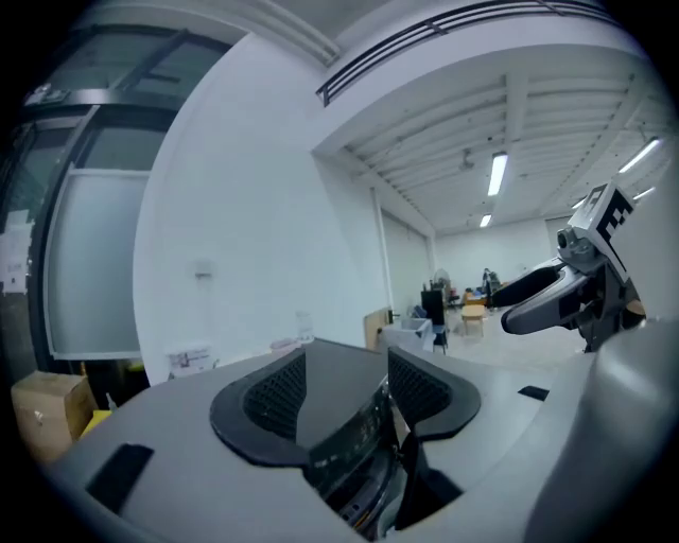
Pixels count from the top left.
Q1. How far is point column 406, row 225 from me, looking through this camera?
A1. Around 364.1 centimeters.

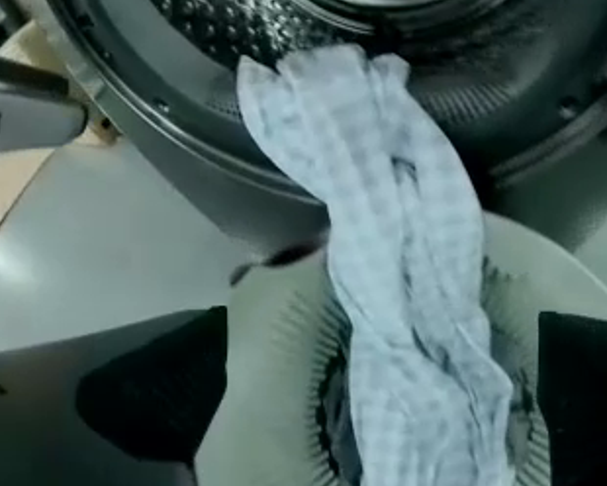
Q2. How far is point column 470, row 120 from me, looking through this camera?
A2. Around 19.8 centimeters.

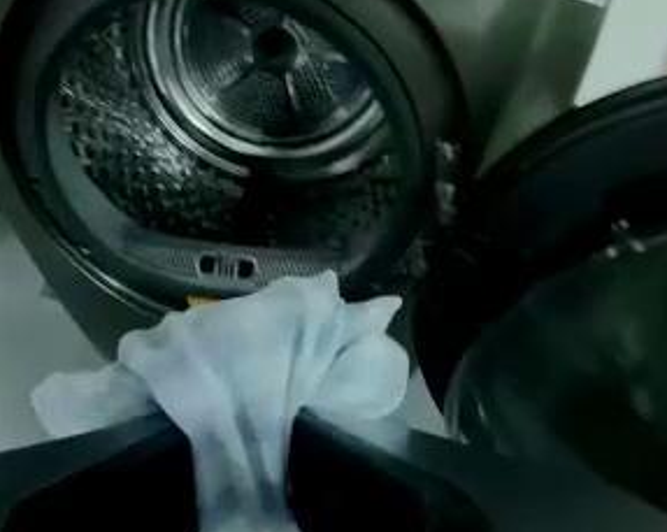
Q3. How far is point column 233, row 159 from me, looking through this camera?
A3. Around 76.3 centimeters.

